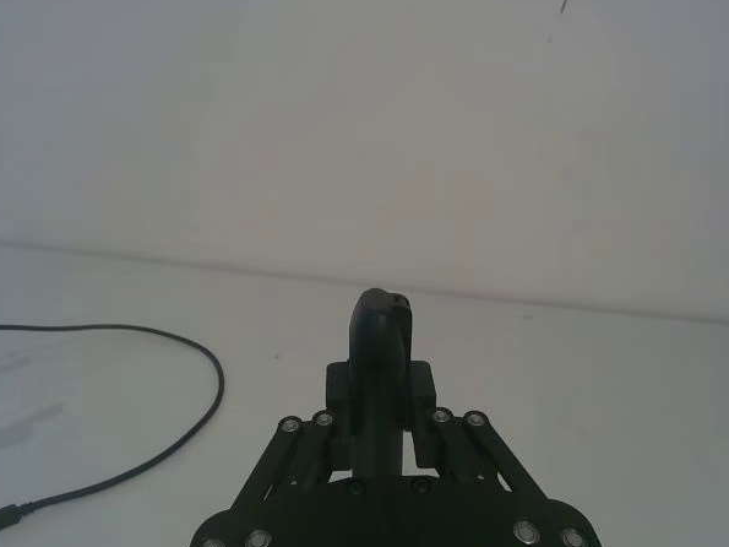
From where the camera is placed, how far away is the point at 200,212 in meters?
0.52

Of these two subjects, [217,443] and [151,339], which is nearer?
[217,443]

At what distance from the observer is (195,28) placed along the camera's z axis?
432 millimetres

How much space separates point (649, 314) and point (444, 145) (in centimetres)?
27.3

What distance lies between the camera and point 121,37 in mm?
440

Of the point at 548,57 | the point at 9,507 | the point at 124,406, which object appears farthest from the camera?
the point at 548,57

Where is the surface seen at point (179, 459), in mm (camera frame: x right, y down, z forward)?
(-117, 118, 300)

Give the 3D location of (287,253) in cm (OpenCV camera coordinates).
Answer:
(-8.4, -2.2, 52.3)

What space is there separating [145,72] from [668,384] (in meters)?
0.53

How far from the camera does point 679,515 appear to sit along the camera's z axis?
0.28 meters

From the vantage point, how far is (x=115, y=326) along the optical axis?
0.41 m

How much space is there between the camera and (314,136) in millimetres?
472

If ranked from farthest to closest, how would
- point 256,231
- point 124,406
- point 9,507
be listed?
point 256,231, point 124,406, point 9,507

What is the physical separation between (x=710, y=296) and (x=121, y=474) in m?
0.55

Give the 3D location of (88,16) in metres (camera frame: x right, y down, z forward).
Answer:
(-0.252, -0.234, 0.433)

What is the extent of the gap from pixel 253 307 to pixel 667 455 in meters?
0.34

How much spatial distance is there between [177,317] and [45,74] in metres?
0.28

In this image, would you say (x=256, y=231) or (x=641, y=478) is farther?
(x=256, y=231)

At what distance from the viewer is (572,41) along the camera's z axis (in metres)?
0.41

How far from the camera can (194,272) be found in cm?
48.9

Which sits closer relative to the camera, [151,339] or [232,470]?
[232,470]

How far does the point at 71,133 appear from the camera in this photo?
488mm

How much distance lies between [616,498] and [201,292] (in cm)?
37.2
